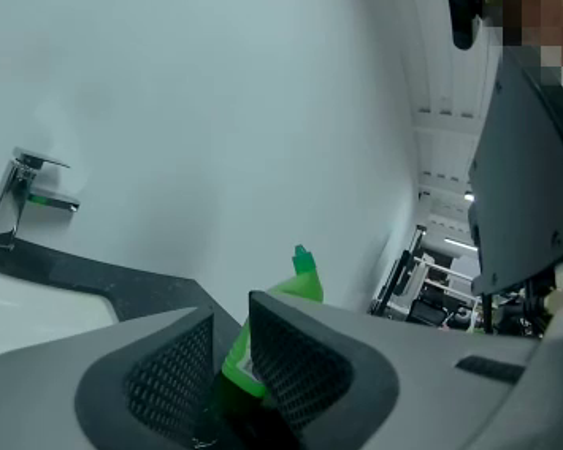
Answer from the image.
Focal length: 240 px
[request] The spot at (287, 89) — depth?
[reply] 28.3 inches
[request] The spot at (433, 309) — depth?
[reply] 118.6 inches
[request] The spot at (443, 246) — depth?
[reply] 208.4 inches
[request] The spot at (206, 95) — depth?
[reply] 19.8 inches
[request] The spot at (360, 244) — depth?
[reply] 76.4 inches
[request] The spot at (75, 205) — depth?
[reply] 13.4 inches
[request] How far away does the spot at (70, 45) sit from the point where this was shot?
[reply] 9.3 inches
